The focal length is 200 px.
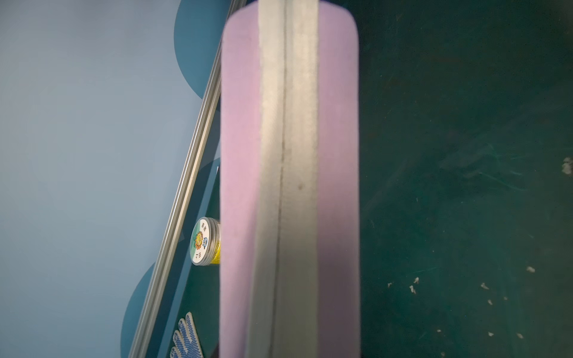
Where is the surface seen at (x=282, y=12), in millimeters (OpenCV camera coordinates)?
(0, -55, 67)

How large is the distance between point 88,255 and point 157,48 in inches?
16.99

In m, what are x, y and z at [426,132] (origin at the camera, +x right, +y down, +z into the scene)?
(0.158, -0.060, 0.219)

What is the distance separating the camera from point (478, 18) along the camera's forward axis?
0.21 meters

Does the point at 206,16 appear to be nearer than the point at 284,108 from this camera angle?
No

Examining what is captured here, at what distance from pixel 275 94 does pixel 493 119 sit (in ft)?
0.76

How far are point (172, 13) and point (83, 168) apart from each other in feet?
1.16

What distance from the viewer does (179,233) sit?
0.51 metres

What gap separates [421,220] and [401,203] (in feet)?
0.08

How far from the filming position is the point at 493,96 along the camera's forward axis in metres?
0.19

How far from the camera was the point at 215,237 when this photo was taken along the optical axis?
0.34m

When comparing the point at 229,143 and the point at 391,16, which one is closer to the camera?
the point at 229,143

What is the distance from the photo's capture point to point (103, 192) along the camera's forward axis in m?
0.41

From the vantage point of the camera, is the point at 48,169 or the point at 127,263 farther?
the point at 127,263

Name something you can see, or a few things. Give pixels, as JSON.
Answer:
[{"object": "zip", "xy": [282, 186]}]

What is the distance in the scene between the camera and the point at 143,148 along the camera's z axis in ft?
1.45

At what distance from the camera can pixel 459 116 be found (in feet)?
0.66

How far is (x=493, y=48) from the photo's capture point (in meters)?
0.19
